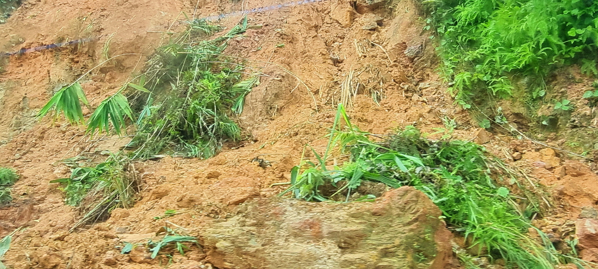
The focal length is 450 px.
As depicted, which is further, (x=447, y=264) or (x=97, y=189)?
(x=97, y=189)

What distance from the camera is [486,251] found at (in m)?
2.49

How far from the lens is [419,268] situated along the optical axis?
2043mm

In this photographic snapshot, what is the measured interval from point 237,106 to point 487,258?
9.28ft

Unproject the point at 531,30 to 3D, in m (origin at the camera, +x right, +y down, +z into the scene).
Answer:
(1.82, -0.81, 3.46)

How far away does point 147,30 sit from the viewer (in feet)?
18.3

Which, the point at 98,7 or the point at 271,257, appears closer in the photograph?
the point at 271,257

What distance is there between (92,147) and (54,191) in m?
0.67

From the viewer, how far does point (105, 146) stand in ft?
14.9

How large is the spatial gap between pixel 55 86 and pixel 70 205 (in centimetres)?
247

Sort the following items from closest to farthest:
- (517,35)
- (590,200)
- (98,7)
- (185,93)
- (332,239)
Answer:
(332,239) → (590,200) → (517,35) → (185,93) → (98,7)

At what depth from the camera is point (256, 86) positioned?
15.2 feet

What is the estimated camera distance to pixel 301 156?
3.53 metres

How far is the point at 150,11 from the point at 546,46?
4.56 meters

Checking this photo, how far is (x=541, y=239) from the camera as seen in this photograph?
2.59m

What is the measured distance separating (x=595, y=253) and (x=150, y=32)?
5.01 metres

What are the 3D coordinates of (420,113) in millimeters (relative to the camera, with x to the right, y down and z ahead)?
(1108, -193, 4065)

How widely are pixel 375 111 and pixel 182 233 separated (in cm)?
224

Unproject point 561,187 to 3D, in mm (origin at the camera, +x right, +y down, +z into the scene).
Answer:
(1761, 358, 2964)

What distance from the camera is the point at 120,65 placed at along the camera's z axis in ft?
18.0

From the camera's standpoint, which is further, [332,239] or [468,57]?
[468,57]

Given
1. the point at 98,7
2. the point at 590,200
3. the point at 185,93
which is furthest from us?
the point at 98,7

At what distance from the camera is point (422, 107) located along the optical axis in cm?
417
